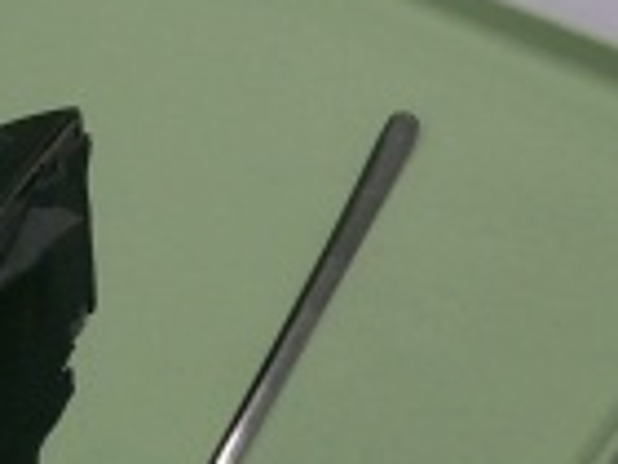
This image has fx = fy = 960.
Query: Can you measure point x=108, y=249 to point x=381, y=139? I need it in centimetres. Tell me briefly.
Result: distance from point x=108, y=249 to point x=381, y=139 is roughly 8.4cm
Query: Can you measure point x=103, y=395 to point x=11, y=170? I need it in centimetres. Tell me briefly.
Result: distance from point x=103, y=395 to point x=11, y=170 is roughly 16.8cm
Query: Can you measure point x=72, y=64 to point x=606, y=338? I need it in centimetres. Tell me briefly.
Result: distance from point x=72, y=64 to point x=606, y=338 is roughly 20.0cm
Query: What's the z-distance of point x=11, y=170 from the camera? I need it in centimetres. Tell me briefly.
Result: The camera sees point x=11, y=170 at a depth of 8.6cm.
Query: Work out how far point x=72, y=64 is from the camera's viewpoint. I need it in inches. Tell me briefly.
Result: The range from the camera to point x=72, y=64 is 13.0in.
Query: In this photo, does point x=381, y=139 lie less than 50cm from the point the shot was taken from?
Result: yes
